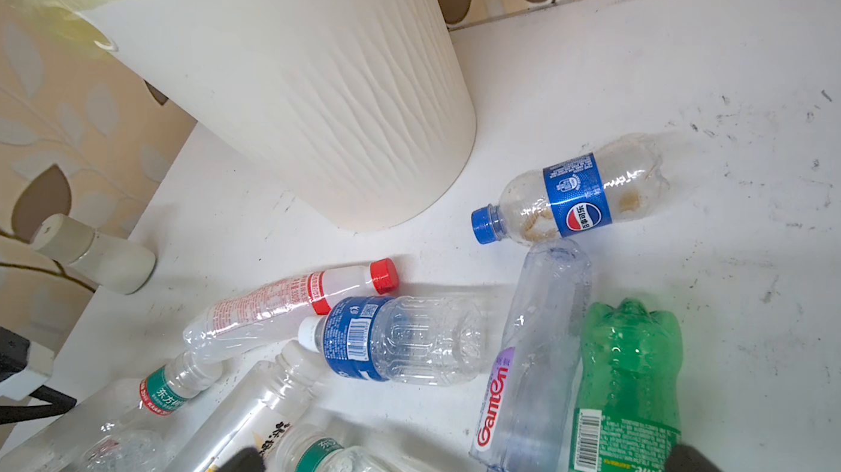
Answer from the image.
**Would pulling the green bottle seen at (626,424) to the right bring it closer to the centre of the photo?**
no

**Which direction, left or right, would you tug the green bottle seen at (626,424) to get it nearer the middle of the image?**
left

**Pushed sideways the long way to the frame's border, which border does the blue-capped Pepsi bottle seen at (602,187) hit, left or right?**
left

